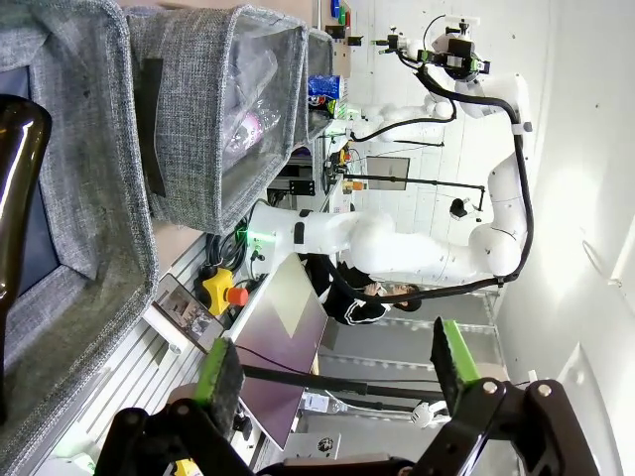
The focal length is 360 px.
Give the depth of point (248, 311) relative to the camera. 89 cm.
What is the depth value of point (300, 361)? 108 cm.
Does point (493, 326) fall at a range of less than 100 cm from the camera? No.
Check whether the distance from the camera to point (551, 243) is below 200 cm. No.
